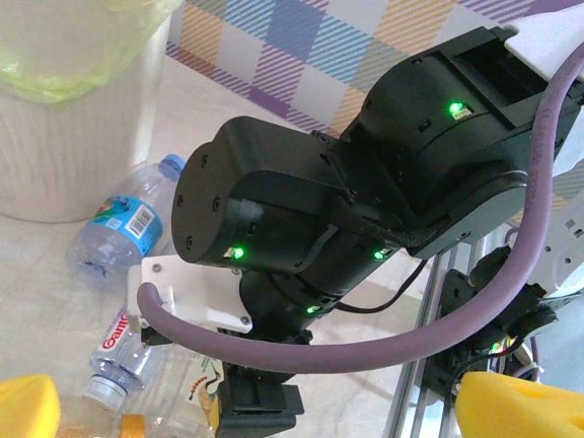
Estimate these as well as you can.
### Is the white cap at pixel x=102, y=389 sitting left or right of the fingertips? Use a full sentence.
With the gripper as reference, the white cap at pixel x=102, y=389 sits to the left.

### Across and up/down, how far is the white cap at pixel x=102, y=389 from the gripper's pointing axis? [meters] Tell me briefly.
Shift 0.122 m to the left and 0.173 m down.

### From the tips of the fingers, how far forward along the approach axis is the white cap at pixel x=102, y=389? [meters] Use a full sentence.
The fingertips would draw level with the white cap at pixel x=102, y=389 after a forward move of 0.168 m.

